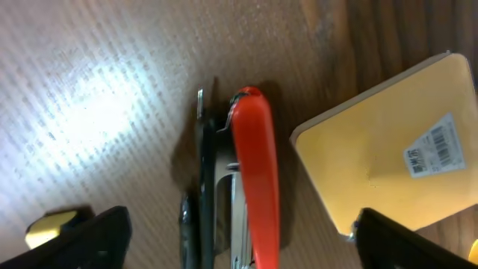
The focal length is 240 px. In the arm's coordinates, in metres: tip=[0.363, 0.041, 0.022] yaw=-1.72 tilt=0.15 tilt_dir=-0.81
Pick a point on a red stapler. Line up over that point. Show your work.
Red stapler: pixel (254, 172)
Going straight down, the gripper lands at: (235, 198)
Offset right in the picture ≈ 0.007 m
Offset up in the picture ≈ 0.015 m
Picture right, in the arm's axes = (cos(yaw), sin(yaw)) = (cos(-1.72), sin(-1.72)) = (-0.149, -0.989)
Picture up, in the arm's axes = (-sin(yaw), cos(yaw)) = (0.989, -0.149)
Move = offset right * picture right + offset up * picture up = 0.007 * (-0.149, -0.989) + 0.015 * (0.989, -0.149) = (0.014, -0.009) m
Target = tip + move = (0.363, 0.041) + (0.014, -0.009) = (0.377, 0.032) m
Distance to move = sqrt(0.014^2 + (-0.009)^2) = 0.017 m
Lined up already (within 0.02 m)? 0.017 < 0.02, so yes
